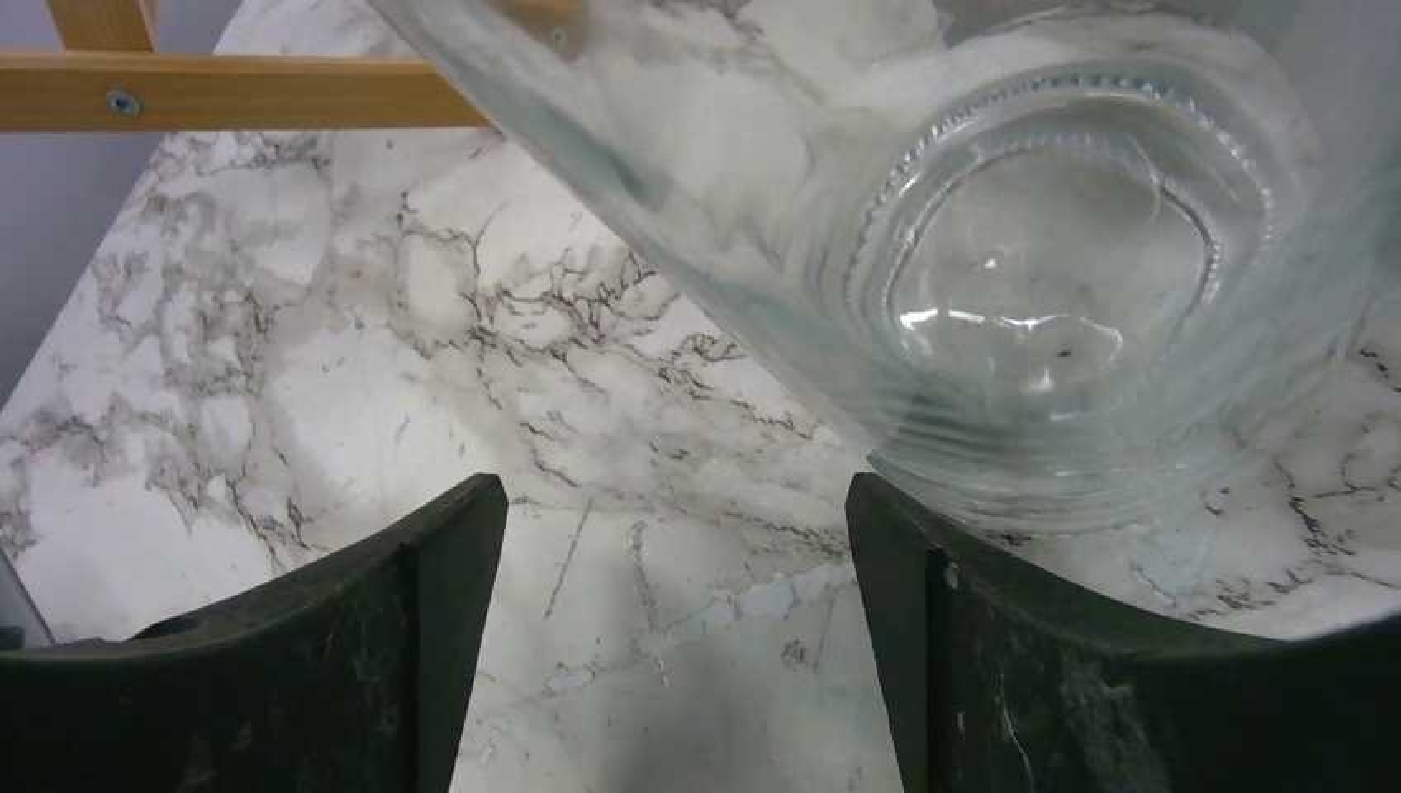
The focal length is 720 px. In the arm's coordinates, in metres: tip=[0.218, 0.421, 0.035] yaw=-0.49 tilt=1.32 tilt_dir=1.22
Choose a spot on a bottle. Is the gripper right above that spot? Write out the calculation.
Bottle: pixel (1018, 210)
Spot straight below the gripper: (727, 516)
Error right in the picture ~ 0.074 m
Error up in the picture ~ 0.052 m
Picture right, in the arm's axes = (cos(yaw), sin(yaw)) = (cos(-0.49), sin(-0.49)) = (0.882, -0.471)
Picture up, in the arm's axes = (-sin(yaw), cos(yaw)) = (0.471, 0.882)
Move = error right * picture right + error up * picture up = 0.074 * (0.882, -0.471) + 0.052 * (0.471, 0.882) = (0.090, 0.011) m
New position = tip + move = (0.218, 0.421) + (0.090, 0.011) = (0.308, 0.432) m
Length of the move = sqrt(0.090**2 + 0.011**2) = 0.091 m
Lined up (within 0.02 m)? 0.091 >= 0.02, so no
